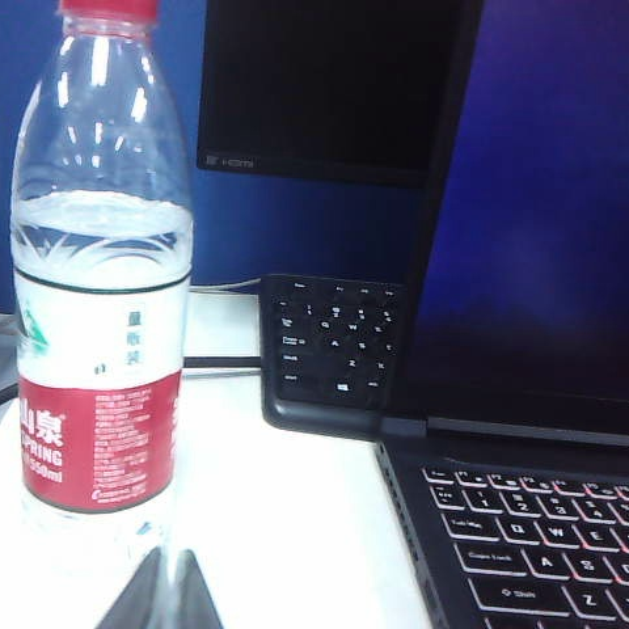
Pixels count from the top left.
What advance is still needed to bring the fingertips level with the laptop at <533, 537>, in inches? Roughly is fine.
5 inches
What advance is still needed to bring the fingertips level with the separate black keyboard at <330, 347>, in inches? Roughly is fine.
11 inches
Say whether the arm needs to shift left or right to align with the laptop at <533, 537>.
Right
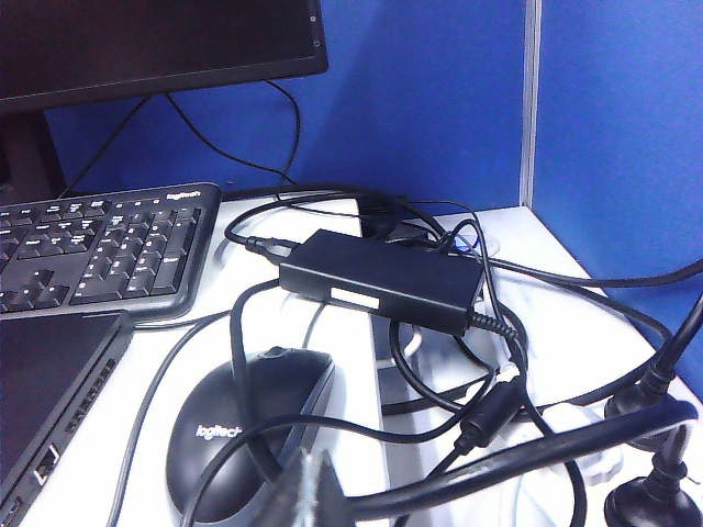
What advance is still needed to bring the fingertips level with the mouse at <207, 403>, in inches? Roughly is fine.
4 inches
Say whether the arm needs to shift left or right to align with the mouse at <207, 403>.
Left
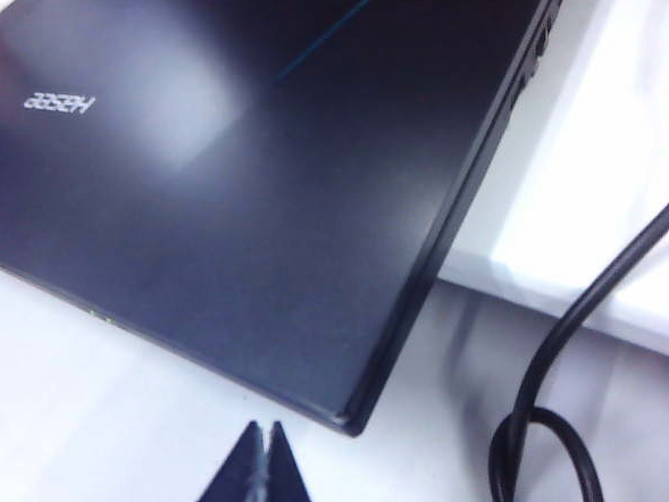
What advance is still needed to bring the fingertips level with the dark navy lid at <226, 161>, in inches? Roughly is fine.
4 inches
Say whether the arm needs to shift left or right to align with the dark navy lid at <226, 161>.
Left
